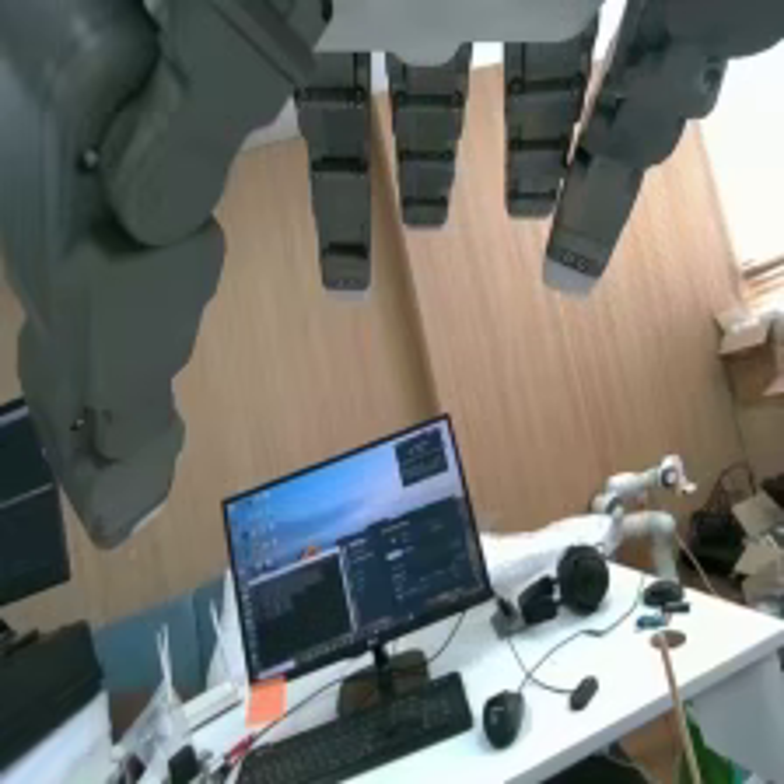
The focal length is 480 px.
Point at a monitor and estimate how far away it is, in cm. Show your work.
Location: (351, 554)
Edges: (236, 591), (472, 512)
Size in pixels = sqrt((472 - 236)**2 + (591 - 512)**2) = 249 px
Physical size ~ 53.3 cm
Depth = focal length * physical size / size in pixels = 480 * 53.3 / 249 = 102.7 cm
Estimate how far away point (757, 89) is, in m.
2.996
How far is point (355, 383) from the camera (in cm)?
285.5
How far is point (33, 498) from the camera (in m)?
1.027
